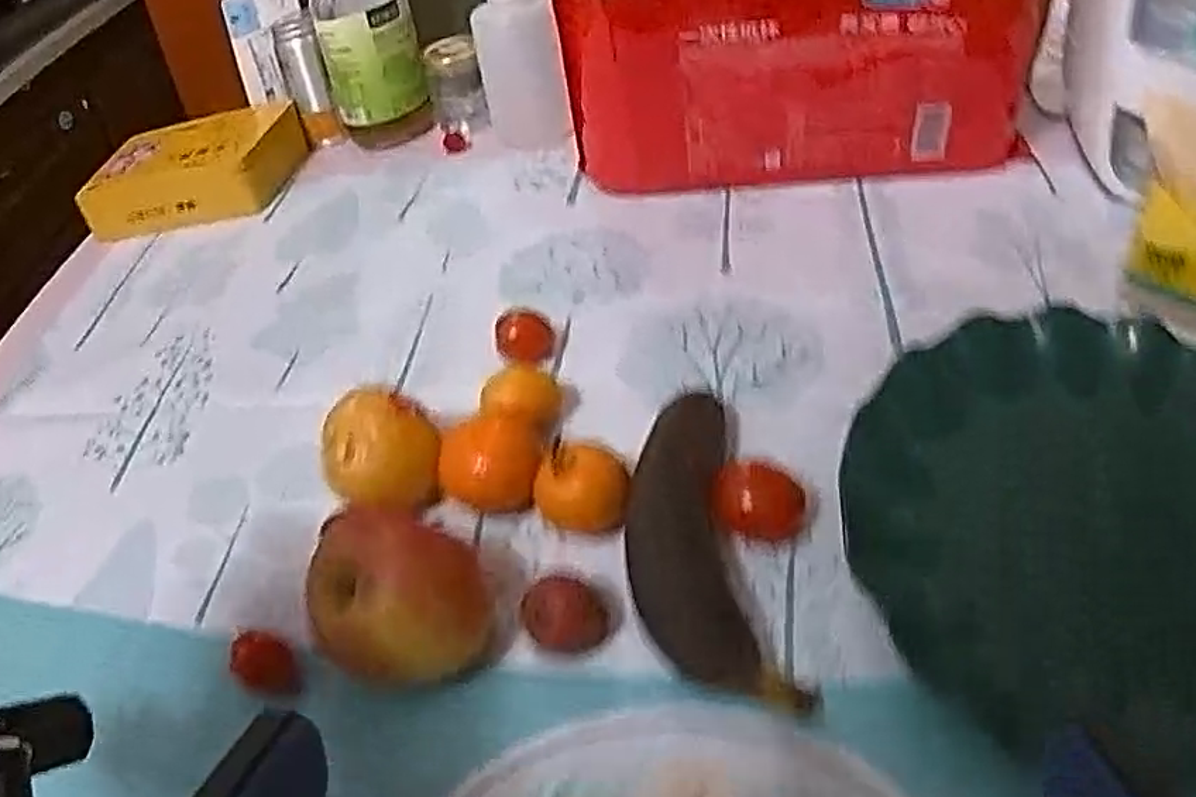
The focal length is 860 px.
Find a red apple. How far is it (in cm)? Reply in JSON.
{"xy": [395, 597], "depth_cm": 27.8}
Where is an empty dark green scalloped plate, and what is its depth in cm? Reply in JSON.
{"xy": [1103, 538], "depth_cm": 32.6}
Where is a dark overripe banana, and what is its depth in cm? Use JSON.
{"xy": [694, 563], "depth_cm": 31.5}
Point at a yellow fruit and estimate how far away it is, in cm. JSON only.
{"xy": [378, 447], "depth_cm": 34.0}
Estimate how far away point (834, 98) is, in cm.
46.7
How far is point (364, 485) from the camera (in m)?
0.343
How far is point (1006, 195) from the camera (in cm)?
50.8
